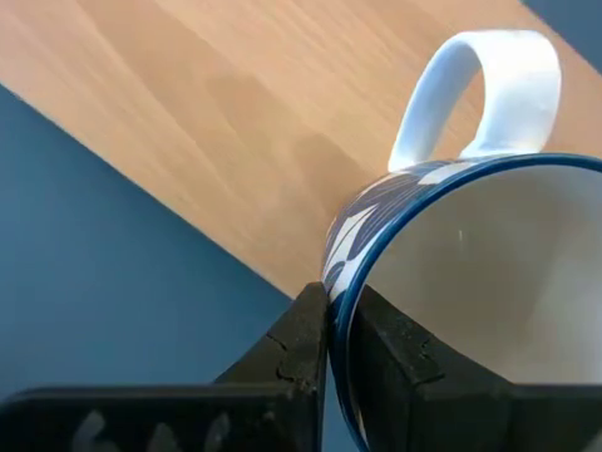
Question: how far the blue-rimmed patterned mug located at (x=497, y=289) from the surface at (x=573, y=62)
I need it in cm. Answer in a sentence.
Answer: The surface at (x=573, y=62) lies at a distance from the blue-rimmed patterned mug located at (x=497, y=289) of about 15.6 centimetres.

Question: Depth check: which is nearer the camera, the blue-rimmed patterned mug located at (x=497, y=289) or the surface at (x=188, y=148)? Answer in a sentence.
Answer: In the depth comparison of the blue-rimmed patterned mug located at (x=497, y=289) and the surface at (x=188, y=148), the closer one is the blue-rimmed patterned mug located at (x=497, y=289).

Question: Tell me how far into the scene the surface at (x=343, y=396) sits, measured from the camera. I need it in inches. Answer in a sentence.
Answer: The estimated depth of the surface at (x=343, y=396) from the camera is 3.4 inches.

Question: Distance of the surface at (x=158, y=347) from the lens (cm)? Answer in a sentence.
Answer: Seen from the camera, the surface at (x=158, y=347) lies at a depth of 22.2 centimetres.

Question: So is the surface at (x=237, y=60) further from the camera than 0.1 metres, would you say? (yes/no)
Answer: yes

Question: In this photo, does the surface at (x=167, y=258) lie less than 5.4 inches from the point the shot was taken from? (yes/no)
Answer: no

